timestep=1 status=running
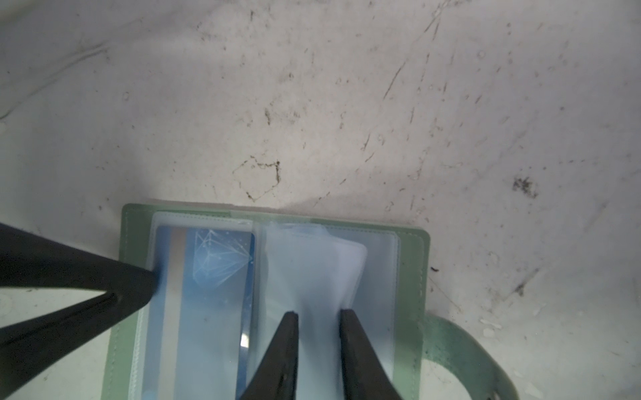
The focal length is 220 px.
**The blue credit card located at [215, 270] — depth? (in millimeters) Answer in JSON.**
{"estimate_mm": 118}

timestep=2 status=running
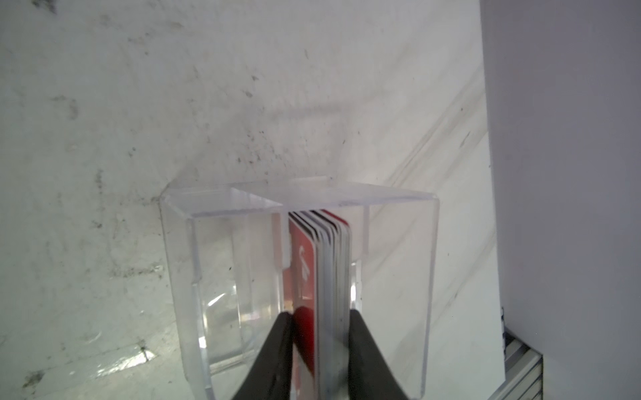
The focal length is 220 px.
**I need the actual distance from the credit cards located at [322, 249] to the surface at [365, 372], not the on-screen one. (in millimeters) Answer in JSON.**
{"estimate_mm": 34}

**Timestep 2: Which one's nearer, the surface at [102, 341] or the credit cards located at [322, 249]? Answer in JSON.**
{"estimate": "credit cards located at [322, 249]"}

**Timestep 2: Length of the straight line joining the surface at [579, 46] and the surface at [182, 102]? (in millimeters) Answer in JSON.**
{"estimate_mm": 303}

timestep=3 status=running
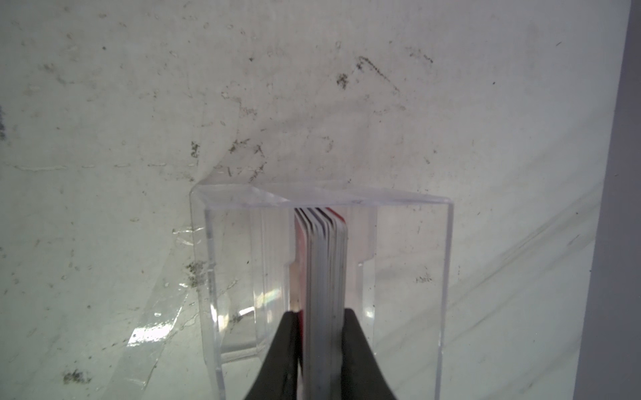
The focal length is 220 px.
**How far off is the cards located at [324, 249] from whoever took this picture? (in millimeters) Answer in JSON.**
{"estimate_mm": 73}

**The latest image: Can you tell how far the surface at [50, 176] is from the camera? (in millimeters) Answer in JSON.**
{"estimate_mm": 113}

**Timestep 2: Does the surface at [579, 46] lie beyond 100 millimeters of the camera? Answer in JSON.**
{"estimate": true}

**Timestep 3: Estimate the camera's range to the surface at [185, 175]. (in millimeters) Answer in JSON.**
{"estimate_mm": 127}

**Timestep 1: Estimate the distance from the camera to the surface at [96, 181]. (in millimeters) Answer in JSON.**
{"estimate_mm": 124}

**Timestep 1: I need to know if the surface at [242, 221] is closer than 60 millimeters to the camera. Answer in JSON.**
{"estimate": false}

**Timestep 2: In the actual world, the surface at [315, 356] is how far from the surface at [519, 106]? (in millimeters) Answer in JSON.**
{"estimate_mm": 297}

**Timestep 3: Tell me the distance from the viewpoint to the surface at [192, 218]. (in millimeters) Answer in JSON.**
{"estimate_mm": 131}

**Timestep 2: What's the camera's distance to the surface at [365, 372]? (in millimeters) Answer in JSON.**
{"estimate_mm": 64}

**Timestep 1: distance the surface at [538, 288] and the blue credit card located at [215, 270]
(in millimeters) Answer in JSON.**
{"estimate_mm": 167}

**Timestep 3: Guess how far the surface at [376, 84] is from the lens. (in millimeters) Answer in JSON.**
{"estimate_mm": 146}

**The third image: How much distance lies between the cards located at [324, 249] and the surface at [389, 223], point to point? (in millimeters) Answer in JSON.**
{"estimate_mm": 102}

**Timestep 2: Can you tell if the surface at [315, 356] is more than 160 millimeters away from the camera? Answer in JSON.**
{"estimate": false}

